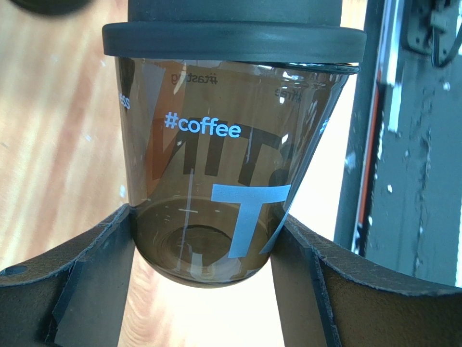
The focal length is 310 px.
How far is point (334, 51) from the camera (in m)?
0.077
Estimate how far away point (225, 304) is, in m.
0.280
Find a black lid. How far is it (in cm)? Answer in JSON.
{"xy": [231, 40], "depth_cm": 7.2}
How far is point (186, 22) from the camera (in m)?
0.073
